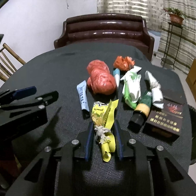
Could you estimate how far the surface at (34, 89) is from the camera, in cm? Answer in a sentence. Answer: From where the picture was taken, the surface at (34, 89) is about 15.9 cm away.
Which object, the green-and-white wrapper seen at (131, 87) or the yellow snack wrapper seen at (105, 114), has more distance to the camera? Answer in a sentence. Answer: Comparing the yellow snack wrapper seen at (105, 114) and the green-and-white wrapper seen at (131, 87), the more distant object is the green-and-white wrapper.
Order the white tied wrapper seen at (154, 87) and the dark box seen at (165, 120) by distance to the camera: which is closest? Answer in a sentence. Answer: Of the white tied wrapper seen at (154, 87) and the dark box seen at (165, 120), the lower depth value goes to the dark box.
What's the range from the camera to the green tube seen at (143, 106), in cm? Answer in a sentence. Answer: Relative to the camera, the green tube seen at (143, 106) sits at a depth of 12.3 cm.
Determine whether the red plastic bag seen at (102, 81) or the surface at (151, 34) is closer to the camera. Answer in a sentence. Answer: When the red plastic bag seen at (102, 81) and the surface at (151, 34) are compared by distance to the camera, the closer is the red plastic bag seen at (102, 81).
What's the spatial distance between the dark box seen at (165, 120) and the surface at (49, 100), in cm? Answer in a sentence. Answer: The dark box seen at (165, 120) and the surface at (49, 100) are 16.0 cm apart.
